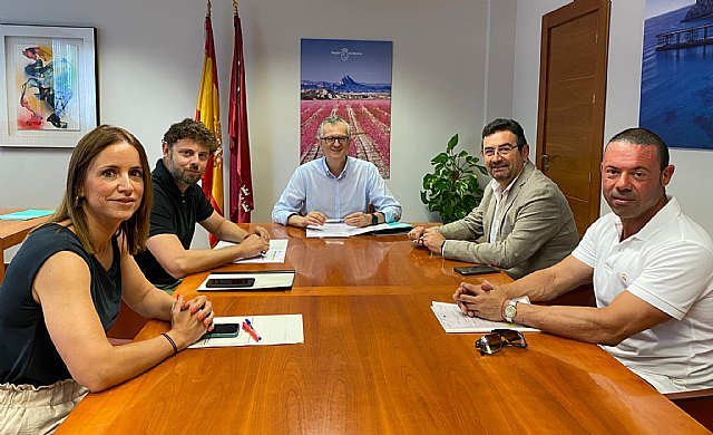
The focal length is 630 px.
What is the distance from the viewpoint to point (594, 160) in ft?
12.7

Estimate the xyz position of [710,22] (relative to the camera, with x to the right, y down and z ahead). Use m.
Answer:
(1.59, -0.87, 2.81)

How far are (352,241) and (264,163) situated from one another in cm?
245

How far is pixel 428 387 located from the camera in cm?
131

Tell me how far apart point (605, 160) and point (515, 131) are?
88cm

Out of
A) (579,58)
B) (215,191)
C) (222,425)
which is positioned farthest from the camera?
(215,191)

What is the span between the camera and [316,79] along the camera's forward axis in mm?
5113

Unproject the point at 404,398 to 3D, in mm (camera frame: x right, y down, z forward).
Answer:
(97, 361, 1252)

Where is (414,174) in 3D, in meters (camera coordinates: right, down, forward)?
(0.50, -0.37, 5.35)

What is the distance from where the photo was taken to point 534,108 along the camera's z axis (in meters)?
4.82

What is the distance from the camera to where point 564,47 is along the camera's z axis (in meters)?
4.30

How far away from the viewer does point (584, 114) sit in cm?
404

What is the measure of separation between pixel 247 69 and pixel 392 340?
3901 millimetres

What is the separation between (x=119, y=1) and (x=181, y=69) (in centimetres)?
68

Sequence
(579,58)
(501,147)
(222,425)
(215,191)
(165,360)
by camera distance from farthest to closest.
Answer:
(215,191) → (579,58) → (501,147) → (165,360) → (222,425)

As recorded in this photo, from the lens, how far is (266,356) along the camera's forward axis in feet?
4.83

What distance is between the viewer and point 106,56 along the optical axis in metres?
4.92

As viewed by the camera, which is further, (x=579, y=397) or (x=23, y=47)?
(x=23, y=47)

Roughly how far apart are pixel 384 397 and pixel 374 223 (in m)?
2.15

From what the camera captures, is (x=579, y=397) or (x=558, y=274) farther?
(x=558, y=274)

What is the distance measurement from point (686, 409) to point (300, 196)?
2.67m

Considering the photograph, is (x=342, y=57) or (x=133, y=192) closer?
(x=133, y=192)

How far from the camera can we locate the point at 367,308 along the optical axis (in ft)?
6.07
